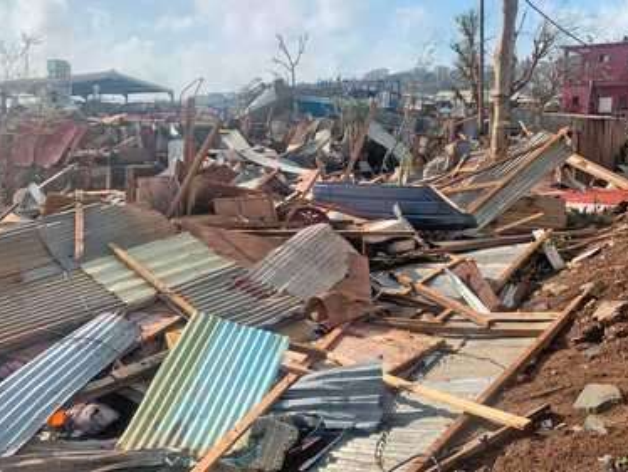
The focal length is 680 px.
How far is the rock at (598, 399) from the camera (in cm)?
407.4
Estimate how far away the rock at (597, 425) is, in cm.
379.3
